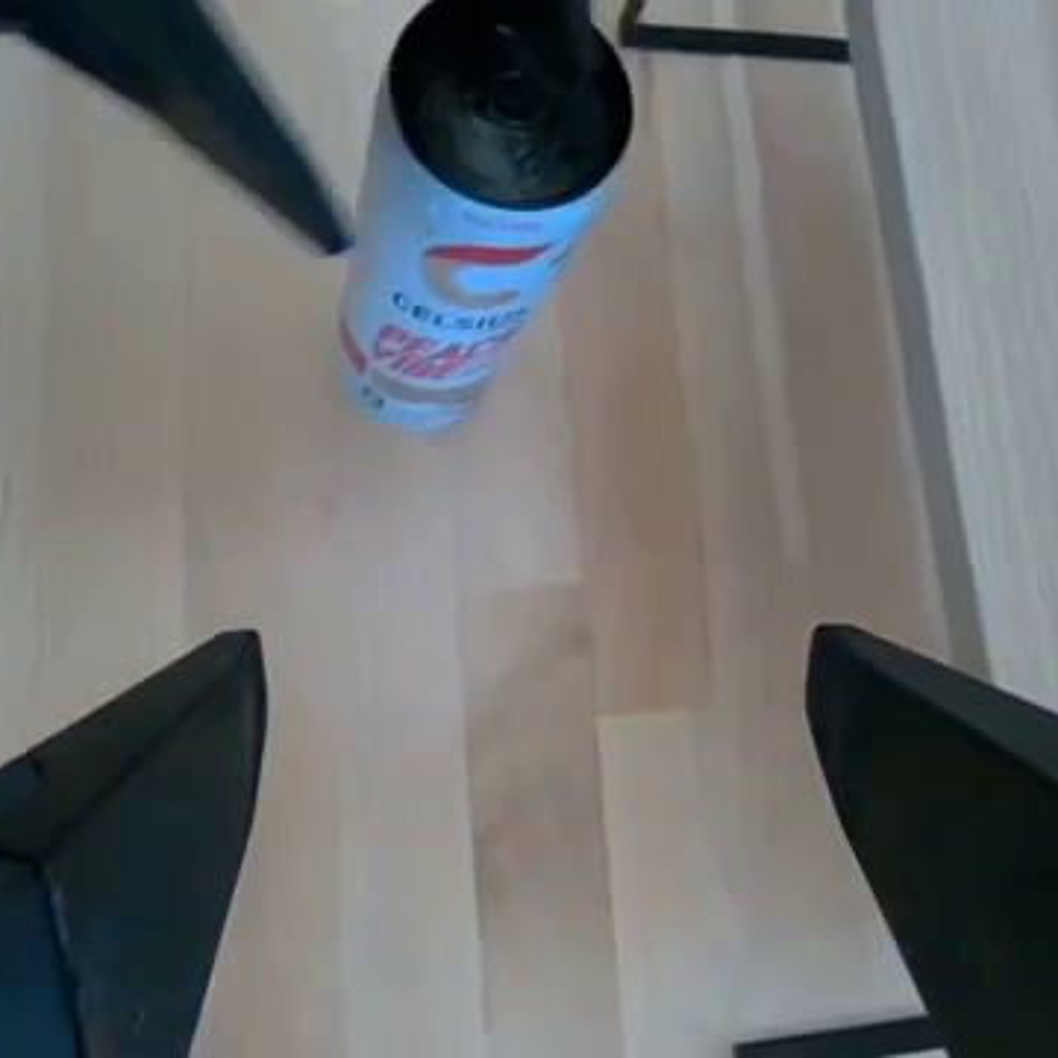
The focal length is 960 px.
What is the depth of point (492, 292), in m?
0.243
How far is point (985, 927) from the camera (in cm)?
7.7
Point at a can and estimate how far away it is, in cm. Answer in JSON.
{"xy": [498, 130], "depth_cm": 20.6}
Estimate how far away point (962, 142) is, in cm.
24.0
